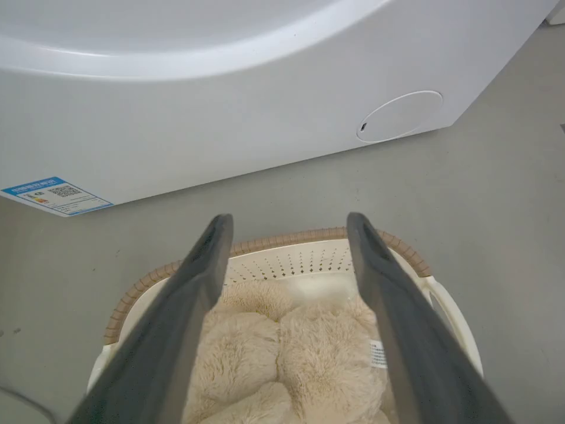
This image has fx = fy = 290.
Question: does the plush toy @ [275, 348] sit closer to the lens than the spot at [456, 231] does
Answer: yes

Question: Work out whether the spot at [482, 40] or the spot at [540, 343] is the more distant one.
Answer: The spot at [540, 343] is more distant.

Question: Give the depth of the spot at [357, 202] relative to the camera. A rough figure will do.
Answer: Approximately 45 centimeters.

Question: Need depth of the spot at [61, 384] from the camera. A rough figure will do.
Answer: It's roughly 40 centimeters from the lens.

Question: Depth-wise, which is further back, the spot at [136, 205] or the spot at [448, 75]?
Answer: The spot at [136, 205] is the farther one.

Question: how far the spot at [136, 205] from the spot at [540, 343]
A rough figure will do.
Answer: Close to 62 centimeters.

